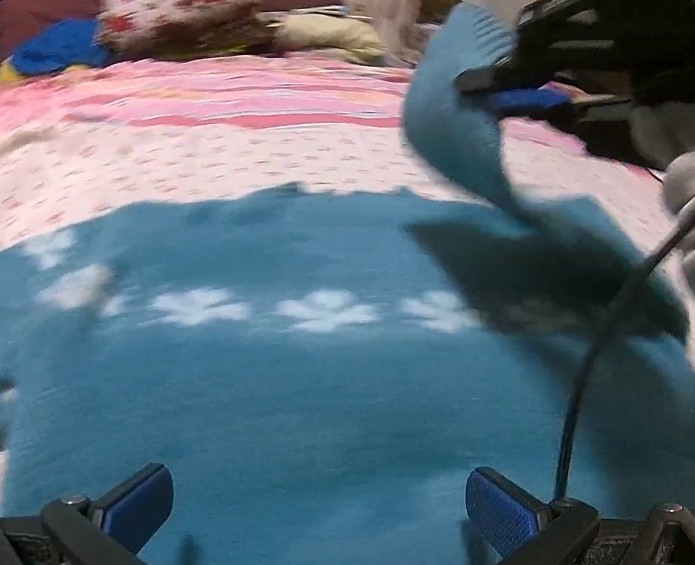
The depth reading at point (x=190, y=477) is 0.171 m.
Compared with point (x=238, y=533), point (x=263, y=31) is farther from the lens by 1.398 m.
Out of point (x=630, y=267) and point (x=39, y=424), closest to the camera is point (x=39, y=424).
